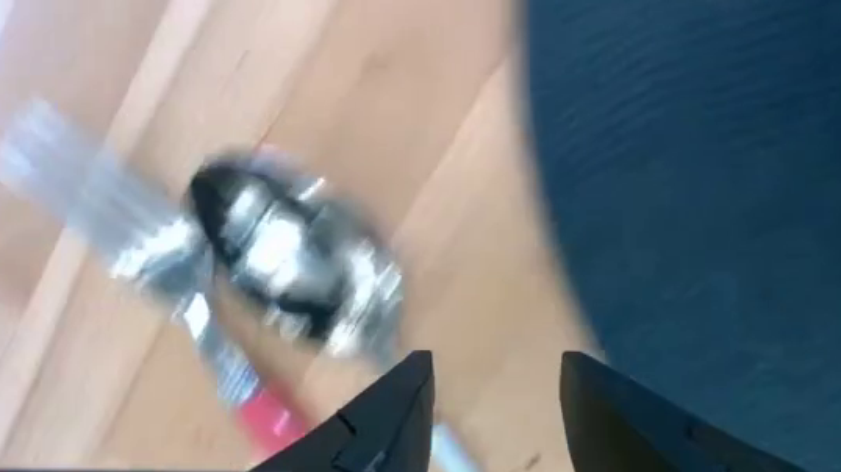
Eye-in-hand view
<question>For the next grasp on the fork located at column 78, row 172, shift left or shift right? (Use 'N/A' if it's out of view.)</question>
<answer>left</answer>
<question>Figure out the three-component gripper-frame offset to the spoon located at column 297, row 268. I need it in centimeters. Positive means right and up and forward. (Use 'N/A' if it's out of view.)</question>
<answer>(-5, 1, 4)</answer>
